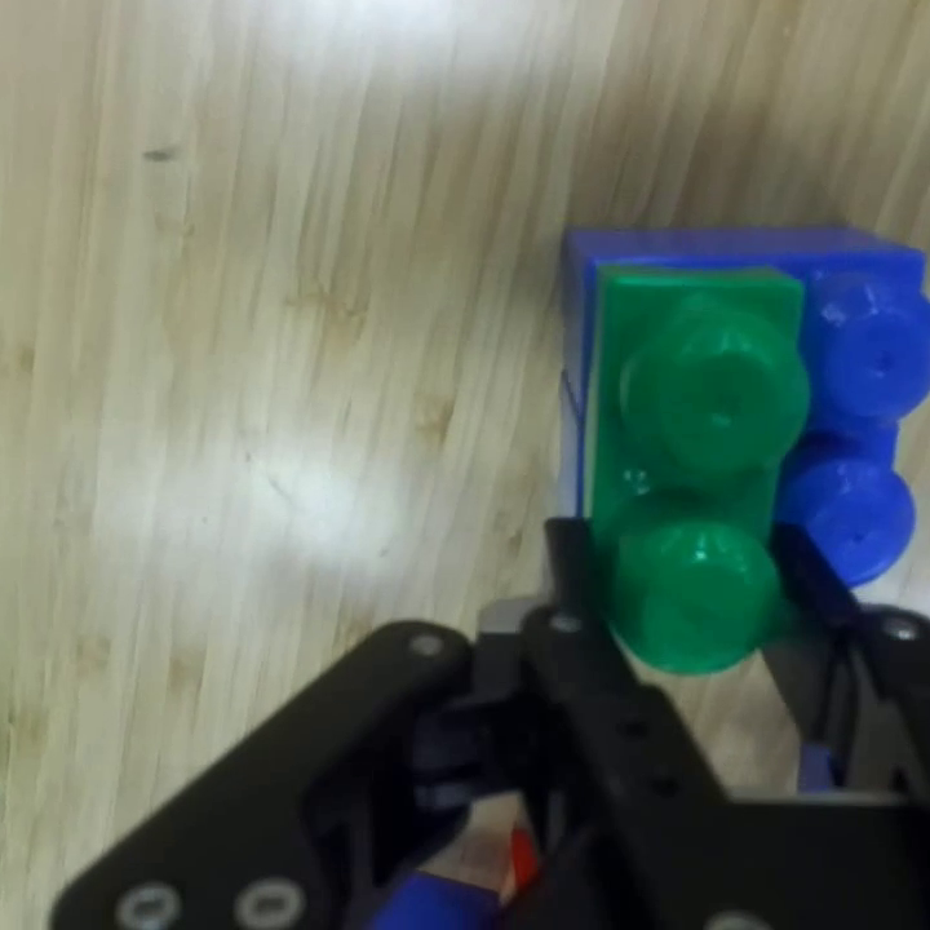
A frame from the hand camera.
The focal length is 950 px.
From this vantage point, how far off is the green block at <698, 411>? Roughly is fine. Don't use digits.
six inches

